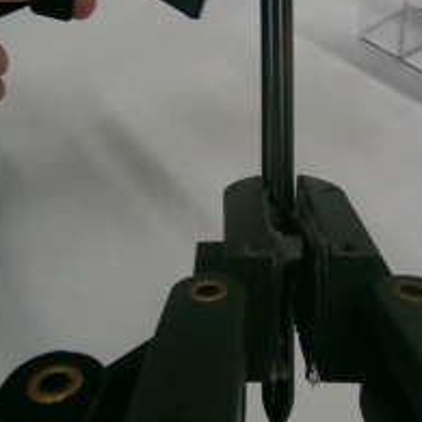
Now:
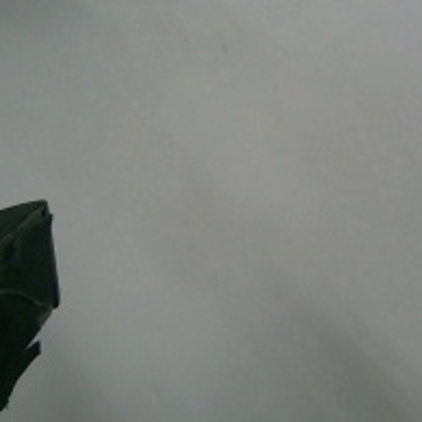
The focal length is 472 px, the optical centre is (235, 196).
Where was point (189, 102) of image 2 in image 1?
hidden
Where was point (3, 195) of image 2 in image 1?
hidden
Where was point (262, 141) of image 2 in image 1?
hidden
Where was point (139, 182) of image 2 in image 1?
hidden
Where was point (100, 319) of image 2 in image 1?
out of view
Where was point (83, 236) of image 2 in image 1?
out of view
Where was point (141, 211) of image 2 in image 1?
hidden
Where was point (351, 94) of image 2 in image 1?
out of view
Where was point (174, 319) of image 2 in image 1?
out of view
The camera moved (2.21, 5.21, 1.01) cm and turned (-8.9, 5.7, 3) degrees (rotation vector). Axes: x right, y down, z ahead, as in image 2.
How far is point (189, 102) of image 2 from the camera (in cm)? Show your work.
Same point in image 1: hidden, so can't triangulate
Depth ≈ 22.1 cm
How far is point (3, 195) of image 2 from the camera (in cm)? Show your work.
Same point in image 1: hidden, so can't triangulate
Depth ≈ 20.7 cm
